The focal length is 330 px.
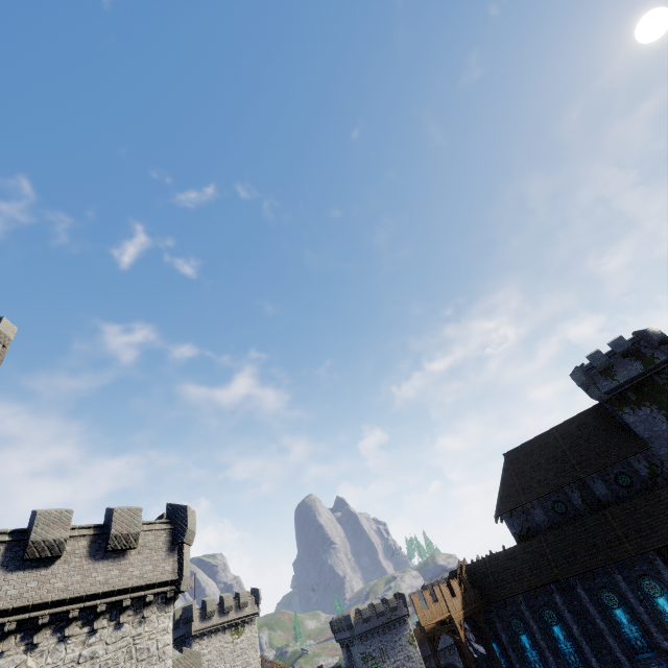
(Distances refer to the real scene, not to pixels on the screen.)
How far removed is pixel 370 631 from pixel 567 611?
3852 cm

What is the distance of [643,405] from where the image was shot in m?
30.1

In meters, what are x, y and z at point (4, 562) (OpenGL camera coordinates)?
(-13.26, -9.19, -13.45)

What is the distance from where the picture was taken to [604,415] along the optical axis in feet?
109

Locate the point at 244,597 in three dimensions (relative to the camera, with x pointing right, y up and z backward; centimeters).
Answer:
(-1277, -3773, -4781)

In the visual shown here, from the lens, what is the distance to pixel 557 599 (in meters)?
27.6

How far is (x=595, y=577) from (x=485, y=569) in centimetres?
929

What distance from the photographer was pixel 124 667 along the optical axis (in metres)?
14.1

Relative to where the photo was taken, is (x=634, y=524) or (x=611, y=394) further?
(x=611, y=394)

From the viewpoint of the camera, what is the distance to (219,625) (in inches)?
1741

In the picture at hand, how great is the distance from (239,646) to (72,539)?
4368 centimetres

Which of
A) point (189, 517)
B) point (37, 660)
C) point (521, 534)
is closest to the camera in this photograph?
point (37, 660)

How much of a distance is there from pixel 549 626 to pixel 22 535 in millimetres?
37506

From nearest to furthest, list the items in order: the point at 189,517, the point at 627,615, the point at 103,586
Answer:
the point at 103,586, the point at 189,517, the point at 627,615

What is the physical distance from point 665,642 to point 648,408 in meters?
16.9

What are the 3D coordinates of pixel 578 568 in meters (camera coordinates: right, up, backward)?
(20.04, -19.18, -27.34)

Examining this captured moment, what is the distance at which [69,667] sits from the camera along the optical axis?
13133 millimetres

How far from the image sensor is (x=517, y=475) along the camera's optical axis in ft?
119

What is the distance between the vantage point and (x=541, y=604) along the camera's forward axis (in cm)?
2848

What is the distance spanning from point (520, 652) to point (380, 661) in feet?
111

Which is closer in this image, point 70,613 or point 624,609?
point 70,613

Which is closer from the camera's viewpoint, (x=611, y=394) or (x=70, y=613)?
(x=70, y=613)

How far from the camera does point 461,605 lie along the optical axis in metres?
28.1
